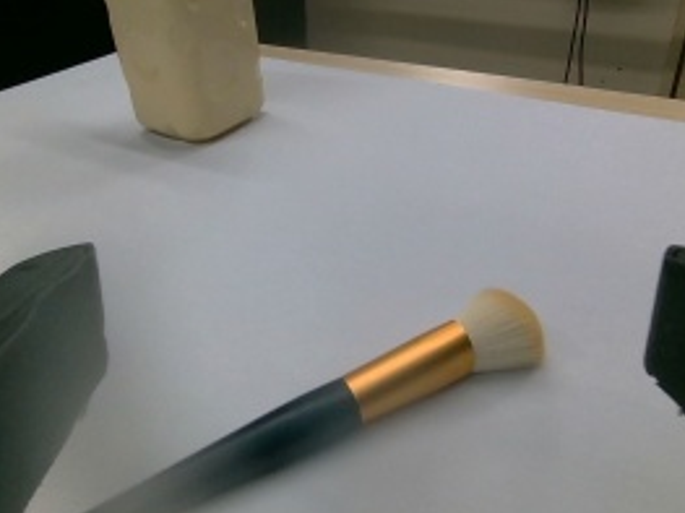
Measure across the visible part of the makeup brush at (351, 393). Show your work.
Real size ≈ 14.6 cm
Endpoints: (130, 486), (536, 316)
Apparent size = √((536 − 130)² + (486 − 316)²) = 440 px
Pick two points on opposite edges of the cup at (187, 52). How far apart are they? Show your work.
Real size ≈ 9.5 cm
Endpoints: (124, 68), (255, 35)
Apparent size = √((255 − 124)² + (68 − 35)²) = 135 px
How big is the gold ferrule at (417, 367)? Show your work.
Real size ≈ 4.4 cm
Endpoints: (358, 398), (469, 342)
Apparent size = √((469 − 358)² + (398 − 342)²) = 124 px
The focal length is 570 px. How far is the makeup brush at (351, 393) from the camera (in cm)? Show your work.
Distance = focal length × real size / apparent size = 570 × 14.6 / 440 = 18.9 cm
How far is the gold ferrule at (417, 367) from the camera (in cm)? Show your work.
Distance = focal length × real size / apparent size = 570 × 4.4 / 124 = 20.2 cm
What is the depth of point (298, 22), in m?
1.458
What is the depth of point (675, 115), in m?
0.427
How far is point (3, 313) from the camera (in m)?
0.068
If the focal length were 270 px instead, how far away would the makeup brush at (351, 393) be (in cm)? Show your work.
Distance = focal length × real size / apparent size = 270 × 14.6 / 440 = 9.0 cm
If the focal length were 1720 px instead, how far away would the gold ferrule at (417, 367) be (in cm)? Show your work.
Distance = focal length × real size / apparent size = 1720 × 4.4 / 124 = 61.0 cm
